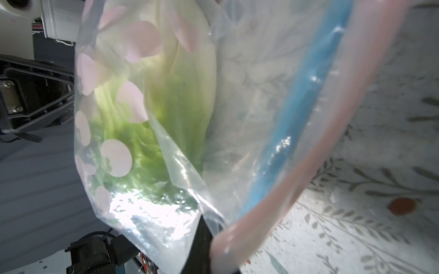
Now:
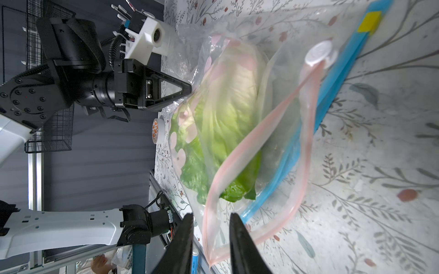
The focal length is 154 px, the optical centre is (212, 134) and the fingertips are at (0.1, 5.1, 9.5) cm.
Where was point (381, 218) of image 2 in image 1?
[369, 237]
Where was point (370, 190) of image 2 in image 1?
[350, 201]
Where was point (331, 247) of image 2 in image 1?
[310, 272]
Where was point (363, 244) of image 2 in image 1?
[348, 270]
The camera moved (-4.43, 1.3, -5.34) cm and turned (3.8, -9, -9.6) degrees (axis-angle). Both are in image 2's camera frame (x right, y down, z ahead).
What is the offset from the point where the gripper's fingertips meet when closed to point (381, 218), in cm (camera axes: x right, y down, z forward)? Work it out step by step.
In image 1: (369, 237)
Lens distortion: small
Corrected for the turn = (369, 237) rotated by (-3.8, 9, 9.6) degrees = (413, 310)
Parallax in y = 310 - 218 = 92 px
Pixels from centre = 310 - 134 = 176 px
Depth = (focal length * move down - pixels from centre * move ahead) / parallax = (154 * 1.3 - 176 * (-5.34)) / 92 = (200.2 - (-939.84)) / 92 = 1140.04 / 92 = 12.4 cm
Right of the camera: about 13.7 cm
Down from the camera: about 6.3 cm
From the fingertips = (right, down, depth) - fingertips = (13.7, 6.3, 12.4) - (0.1, 5.1, 9.5) = (13.6, 1.2, 2.9) cm
Would the fingertips close on that exact spot? no
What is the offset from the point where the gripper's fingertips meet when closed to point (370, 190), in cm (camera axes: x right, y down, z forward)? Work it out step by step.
In image 1: (350, 201)
Lens distortion: small
Corrected for the turn = (350, 201) rotated by (-3.8, 9, 9.6) degrees = (390, 256)
Parallax in y = 256 - 190 = 66 px
Pixels from centre = 256 - 134 = 122 px
Depth = (focal length * move down - pixels from centre * move ahead) / parallax = (154 * 1.3 - 122 * (-5.34)) / 66 = (200.2 - (-651.48)) / 66 = 851.68 / 66 = 12.9 cm
Right of the camera: about 13.2 cm
Down from the camera: about 4.4 cm
From the fingertips = (right, down, depth) - fingertips = (13.2, 4.4, 12.9) - (0.1, 5.1, 9.5) = (13.1, -0.7, 3.4) cm
Would the fingertips close on that exact spot? no
